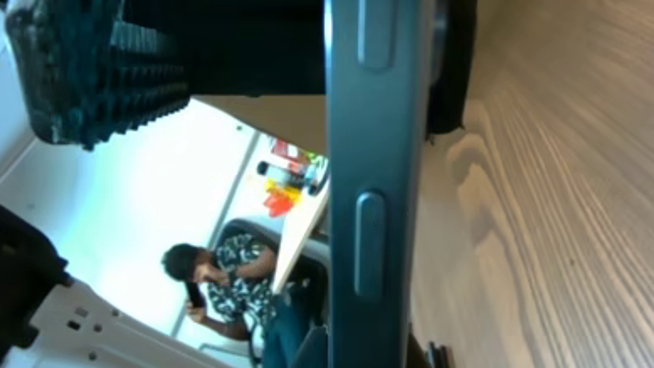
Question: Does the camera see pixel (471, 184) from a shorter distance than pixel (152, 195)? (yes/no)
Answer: Yes.

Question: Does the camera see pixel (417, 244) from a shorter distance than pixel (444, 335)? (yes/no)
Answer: No.

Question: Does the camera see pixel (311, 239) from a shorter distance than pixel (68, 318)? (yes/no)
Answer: No.

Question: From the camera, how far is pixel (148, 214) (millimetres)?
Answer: Around 2890 millimeters.

